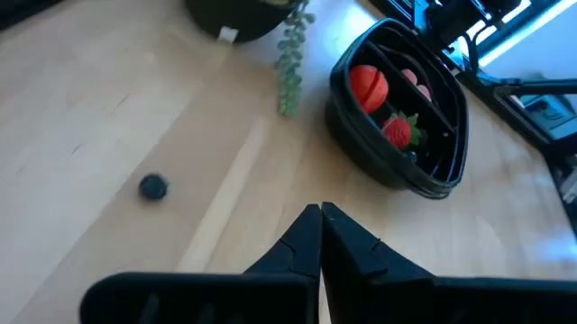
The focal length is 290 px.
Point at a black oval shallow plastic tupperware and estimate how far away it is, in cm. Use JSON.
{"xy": [383, 166], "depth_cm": 23.4}
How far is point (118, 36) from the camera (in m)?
0.196
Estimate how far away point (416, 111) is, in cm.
33.0
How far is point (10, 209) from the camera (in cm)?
12.8
